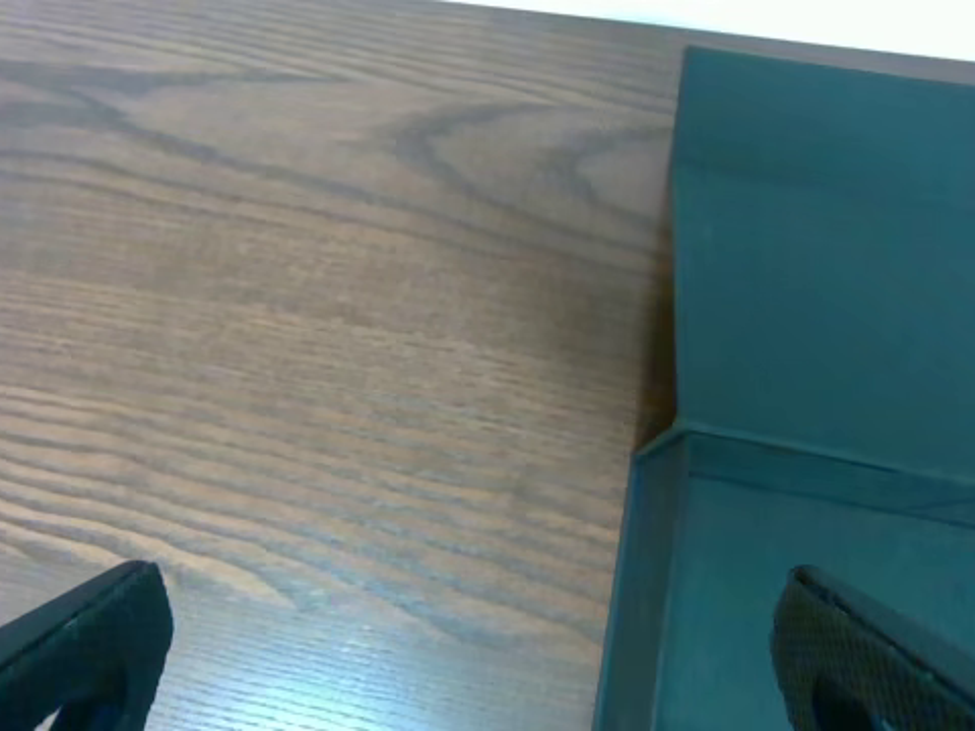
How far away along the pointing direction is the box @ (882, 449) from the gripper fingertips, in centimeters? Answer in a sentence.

In the pointing direction, the distance still to close between the jaws and the box @ (882, 449) is 13.2cm.

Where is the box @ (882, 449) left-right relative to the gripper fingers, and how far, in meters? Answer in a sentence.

The left/right gap between the gripper fingers and the box @ (882, 449) measures 0.153m right.

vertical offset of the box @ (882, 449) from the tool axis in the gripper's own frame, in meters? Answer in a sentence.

The gripper's vertical error to the box @ (882, 449), expressed in its own frame, is 0.061m down.

